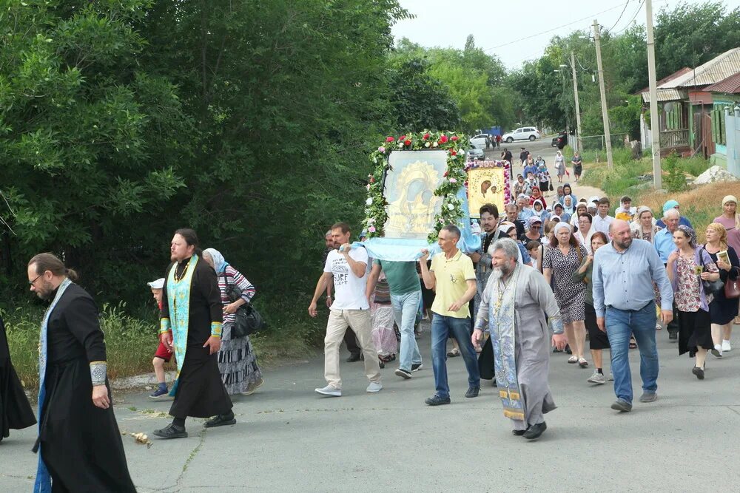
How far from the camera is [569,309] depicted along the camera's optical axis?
11547 mm

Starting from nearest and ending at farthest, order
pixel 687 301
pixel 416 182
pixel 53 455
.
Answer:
pixel 53 455 → pixel 687 301 → pixel 416 182

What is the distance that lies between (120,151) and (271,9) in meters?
3.41

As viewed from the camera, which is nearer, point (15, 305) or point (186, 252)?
point (186, 252)

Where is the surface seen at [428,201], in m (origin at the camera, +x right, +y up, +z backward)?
(0.77, 0.60, -13.09)

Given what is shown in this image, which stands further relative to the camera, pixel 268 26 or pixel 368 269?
pixel 268 26

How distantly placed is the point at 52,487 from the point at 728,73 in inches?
1771

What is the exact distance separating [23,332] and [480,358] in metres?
5.43

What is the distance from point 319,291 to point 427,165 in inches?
111

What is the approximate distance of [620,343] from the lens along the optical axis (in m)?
9.27

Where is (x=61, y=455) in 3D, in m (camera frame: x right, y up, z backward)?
(-2.00, -1.36, -6.38)

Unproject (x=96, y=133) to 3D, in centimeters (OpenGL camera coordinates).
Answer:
(-337, 140, -1216)

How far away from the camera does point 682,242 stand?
11352 mm

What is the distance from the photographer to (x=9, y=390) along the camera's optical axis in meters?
8.80

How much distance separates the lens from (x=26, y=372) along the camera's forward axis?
11.0 meters

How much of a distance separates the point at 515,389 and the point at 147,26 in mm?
8926

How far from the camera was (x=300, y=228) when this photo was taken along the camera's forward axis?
50.6ft

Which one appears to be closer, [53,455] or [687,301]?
[53,455]

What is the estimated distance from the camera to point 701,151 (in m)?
45.9

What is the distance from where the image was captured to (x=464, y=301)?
31.9 feet

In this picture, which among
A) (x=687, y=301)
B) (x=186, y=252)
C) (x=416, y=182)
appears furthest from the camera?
(x=416, y=182)

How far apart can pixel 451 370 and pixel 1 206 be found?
19.5 ft

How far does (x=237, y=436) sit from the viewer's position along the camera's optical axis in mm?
8875
